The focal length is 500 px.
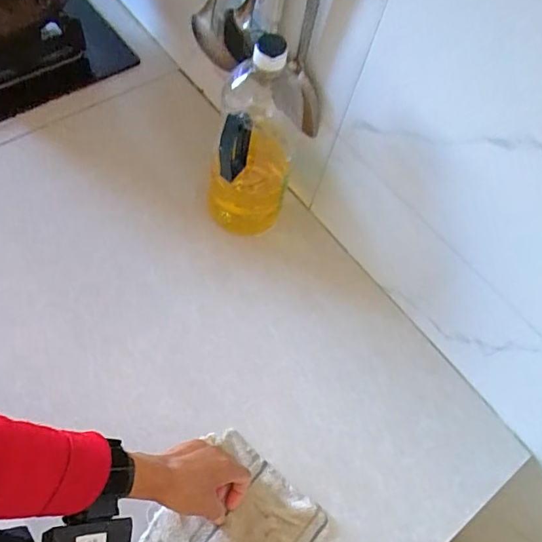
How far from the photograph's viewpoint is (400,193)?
59.4 cm

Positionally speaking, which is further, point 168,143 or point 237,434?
point 168,143

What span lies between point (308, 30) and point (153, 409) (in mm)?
478

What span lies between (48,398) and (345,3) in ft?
1.829

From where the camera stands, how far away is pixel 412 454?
0.619 meters

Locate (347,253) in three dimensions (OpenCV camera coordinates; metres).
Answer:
(0.110, -0.024, 0.726)

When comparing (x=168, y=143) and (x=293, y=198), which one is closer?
(x=293, y=198)

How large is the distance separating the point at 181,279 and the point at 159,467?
287 mm

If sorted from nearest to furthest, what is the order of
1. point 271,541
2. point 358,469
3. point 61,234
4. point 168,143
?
point 271,541, point 358,469, point 61,234, point 168,143

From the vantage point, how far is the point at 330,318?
67.5 cm

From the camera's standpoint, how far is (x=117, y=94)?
82.9 cm

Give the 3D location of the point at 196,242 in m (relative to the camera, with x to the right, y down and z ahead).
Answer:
(-0.109, -0.042, 0.728)

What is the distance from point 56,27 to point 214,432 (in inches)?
27.76

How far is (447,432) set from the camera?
2.090 ft

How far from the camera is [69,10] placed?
777 mm

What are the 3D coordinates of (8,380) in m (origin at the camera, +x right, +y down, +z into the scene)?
(-0.323, 0.135, 0.597)

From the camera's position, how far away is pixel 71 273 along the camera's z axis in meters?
0.682

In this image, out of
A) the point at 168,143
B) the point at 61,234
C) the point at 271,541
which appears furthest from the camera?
the point at 168,143

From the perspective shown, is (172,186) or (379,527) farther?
(172,186)

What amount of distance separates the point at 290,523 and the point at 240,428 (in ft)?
0.384

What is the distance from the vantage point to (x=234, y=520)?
548 mm

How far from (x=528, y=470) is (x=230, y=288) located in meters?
0.513

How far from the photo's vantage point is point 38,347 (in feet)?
2.055
